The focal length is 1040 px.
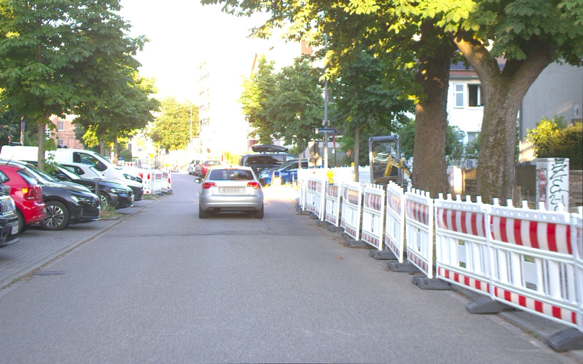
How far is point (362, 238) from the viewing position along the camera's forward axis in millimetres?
19043

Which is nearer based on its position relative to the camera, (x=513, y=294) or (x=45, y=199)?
(x=513, y=294)

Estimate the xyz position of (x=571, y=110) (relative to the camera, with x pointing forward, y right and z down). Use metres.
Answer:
(36.28, 9.83, -2.34)

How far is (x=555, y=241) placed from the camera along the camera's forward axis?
9.23 metres

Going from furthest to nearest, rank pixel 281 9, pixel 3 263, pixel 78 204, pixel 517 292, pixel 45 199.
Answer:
1. pixel 281 9
2. pixel 78 204
3. pixel 45 199
4. pixel 3 263
5. pixel 517 292

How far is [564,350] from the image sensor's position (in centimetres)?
867

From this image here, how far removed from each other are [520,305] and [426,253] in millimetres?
3983

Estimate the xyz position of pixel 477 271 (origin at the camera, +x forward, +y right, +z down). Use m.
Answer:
(11.65, 2.11, 1.04)

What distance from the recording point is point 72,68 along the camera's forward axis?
29.4 meters

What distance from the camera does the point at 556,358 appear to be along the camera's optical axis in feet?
27.3

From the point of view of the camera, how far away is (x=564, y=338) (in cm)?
866

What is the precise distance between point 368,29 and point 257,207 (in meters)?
5.45

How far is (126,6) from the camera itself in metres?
27.7

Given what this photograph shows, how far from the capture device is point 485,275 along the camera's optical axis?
11.3 metres

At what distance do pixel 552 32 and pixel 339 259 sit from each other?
5612 millimetres

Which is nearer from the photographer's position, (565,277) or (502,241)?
(565,277)

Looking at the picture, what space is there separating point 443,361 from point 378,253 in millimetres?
9289

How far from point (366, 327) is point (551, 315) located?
1.66 meters

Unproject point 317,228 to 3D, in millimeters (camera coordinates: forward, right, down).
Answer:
(23069, 610, 1115)

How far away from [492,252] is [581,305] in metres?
2.26

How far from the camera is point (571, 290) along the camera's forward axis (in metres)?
9.04

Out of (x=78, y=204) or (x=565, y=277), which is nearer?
(x=565, y=277)

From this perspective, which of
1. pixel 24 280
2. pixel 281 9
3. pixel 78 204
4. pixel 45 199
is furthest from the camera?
pixel 281 9
